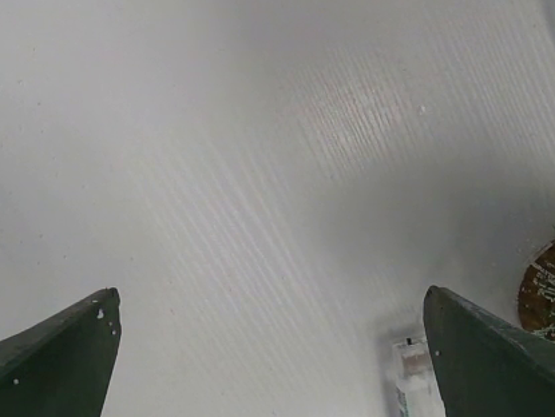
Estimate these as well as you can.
From where the picture was taken, the point at (84, 67) is about 25.5 cm away.
From where the picture was taken, the point at (78, 90) is about 25.6 cm away.
From where the picture was taken, the point at (399, 191) is about 30.5 cm away.
From where the picture was taken, the point at (524, 39) is about 31.5 cm away.
From where the picture was taken, the point at (261, 298) is about 29.1 cm away.
